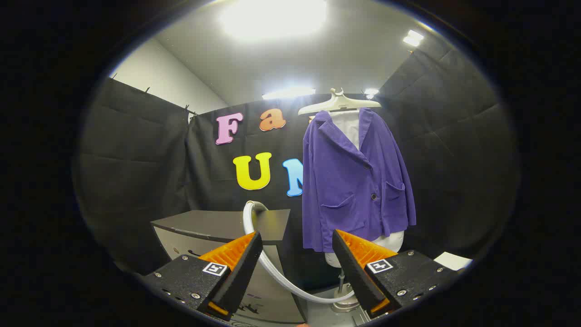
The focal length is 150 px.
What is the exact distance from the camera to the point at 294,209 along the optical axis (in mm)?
1044

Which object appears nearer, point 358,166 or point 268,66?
point 358,166

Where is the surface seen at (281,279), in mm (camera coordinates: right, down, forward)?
(-27, 249, 214)

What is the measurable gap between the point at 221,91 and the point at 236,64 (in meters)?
0.756

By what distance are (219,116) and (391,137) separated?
137.8 centimetres

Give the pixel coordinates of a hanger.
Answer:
(338, 102)

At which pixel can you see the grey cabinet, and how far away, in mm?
(218, 226), 400 mm

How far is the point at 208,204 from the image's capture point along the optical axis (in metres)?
1.028

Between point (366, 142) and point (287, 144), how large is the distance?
74.7 cm

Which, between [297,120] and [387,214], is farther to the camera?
[297,120]

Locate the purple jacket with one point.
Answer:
(353, 182)

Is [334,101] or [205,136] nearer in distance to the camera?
[334,101]

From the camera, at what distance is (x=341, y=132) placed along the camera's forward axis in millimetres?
518

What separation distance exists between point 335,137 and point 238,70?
231.4cm

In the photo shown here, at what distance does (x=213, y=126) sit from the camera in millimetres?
1177

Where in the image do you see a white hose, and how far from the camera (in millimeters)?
(273, 268), 230 millimeters

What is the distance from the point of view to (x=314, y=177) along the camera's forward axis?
519mm

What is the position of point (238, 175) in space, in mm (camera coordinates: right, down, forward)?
(-440, 52, 1113)

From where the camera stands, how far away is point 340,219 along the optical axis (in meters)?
0.466

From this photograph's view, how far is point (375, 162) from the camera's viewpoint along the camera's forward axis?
472 mm

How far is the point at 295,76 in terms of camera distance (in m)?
2.244
